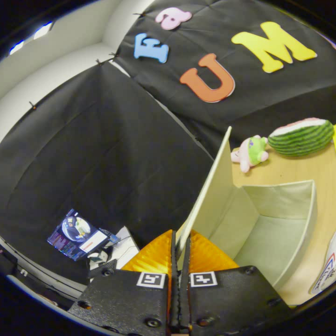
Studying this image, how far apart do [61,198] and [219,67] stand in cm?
128.5

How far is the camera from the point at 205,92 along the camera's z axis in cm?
73.9

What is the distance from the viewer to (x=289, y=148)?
1.404 feet

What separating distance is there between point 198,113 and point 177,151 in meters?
0.324

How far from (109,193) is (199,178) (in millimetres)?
639

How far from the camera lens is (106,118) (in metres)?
0.873

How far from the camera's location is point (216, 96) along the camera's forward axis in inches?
28.37

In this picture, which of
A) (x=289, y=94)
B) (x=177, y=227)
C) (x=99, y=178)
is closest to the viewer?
(x=289, y=94)

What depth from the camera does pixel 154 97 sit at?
3.223ft

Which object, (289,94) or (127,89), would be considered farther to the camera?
(127,89)

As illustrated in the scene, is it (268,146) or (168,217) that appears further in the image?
(168,217)

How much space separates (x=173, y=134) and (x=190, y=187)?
0.445 m

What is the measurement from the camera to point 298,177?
37.9 cm

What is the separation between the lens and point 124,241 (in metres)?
0.860

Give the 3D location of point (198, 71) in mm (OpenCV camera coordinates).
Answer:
(157, -614, 652)

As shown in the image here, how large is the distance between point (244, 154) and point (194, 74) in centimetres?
58.5

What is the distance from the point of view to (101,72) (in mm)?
822

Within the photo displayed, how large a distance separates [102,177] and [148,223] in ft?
1.558

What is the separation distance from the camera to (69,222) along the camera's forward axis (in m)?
0.669

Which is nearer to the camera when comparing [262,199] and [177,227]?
[262,199]

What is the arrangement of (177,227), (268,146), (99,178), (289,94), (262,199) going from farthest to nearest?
(177,227) > (99,178) > (268,146) > (289,94) > (262,199)

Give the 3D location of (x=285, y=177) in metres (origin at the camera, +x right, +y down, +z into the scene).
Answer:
(0.440, 0.040, 0.438)

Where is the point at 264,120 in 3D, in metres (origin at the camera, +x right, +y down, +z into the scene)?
(0.508, -0.291, 0.640)
